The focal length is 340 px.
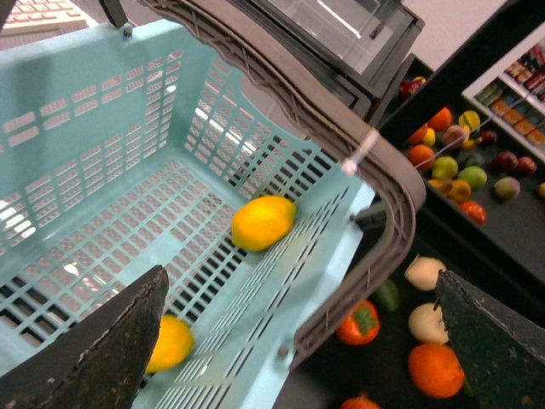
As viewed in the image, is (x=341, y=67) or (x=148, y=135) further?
(x=341, y=67)

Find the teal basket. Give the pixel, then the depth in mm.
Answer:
[101, 128], 340 mm

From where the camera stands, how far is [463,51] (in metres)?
0.65

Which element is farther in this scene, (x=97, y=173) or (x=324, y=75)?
(x=324, y=75)

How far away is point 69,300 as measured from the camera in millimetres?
345

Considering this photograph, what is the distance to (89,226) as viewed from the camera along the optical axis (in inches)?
15.32

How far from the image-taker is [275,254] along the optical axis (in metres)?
0.41

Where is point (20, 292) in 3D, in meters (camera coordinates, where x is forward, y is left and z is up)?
(0.331, 0.249, -0.087)

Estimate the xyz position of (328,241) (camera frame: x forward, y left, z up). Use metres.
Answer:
(0.295, -0.049, -0.032)

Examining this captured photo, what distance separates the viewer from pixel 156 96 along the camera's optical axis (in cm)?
38.5

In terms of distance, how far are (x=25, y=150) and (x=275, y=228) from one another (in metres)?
0.27

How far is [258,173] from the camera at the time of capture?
47.0cm

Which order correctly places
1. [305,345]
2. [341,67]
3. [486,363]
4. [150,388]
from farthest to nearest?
[341,67], [150,388], [305,345], [486,363]

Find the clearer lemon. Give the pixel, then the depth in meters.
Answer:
[264,222], 0.432 meters

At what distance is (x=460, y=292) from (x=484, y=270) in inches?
37.37

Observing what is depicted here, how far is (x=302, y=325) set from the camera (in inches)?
8.22

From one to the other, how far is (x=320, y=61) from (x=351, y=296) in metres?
0.79

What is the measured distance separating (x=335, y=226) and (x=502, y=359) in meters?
0.24

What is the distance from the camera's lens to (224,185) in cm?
49.8
